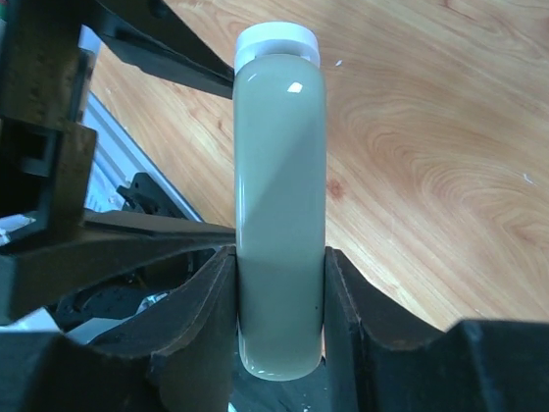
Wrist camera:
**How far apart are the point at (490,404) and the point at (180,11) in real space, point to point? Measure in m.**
0.434 meters

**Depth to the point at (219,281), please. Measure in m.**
0.110 meters

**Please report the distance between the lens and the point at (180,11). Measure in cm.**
40.2 centimeters

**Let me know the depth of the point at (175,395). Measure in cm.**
6.5 centimeters

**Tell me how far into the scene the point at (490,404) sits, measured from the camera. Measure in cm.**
3.2 centimeters

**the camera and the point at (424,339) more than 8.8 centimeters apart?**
no

